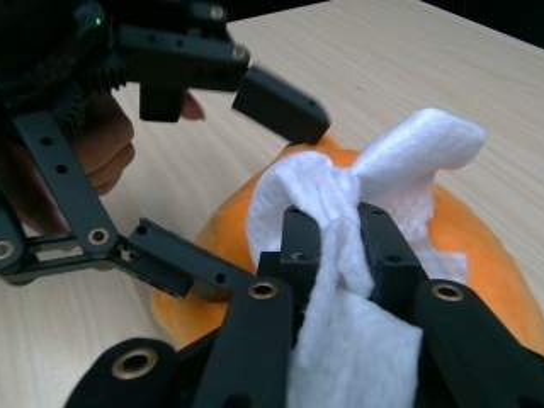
The tissue at (x=412, y=153) sits 11.7 cm from the camera.
The point at (x=405, y=356) sits 6.2 cm from the camera.
The point at (x=398, y=371) sits 6.1 cm from the camera.
The ball at (x=478, y=247) sits 12.3 cm from the camera.
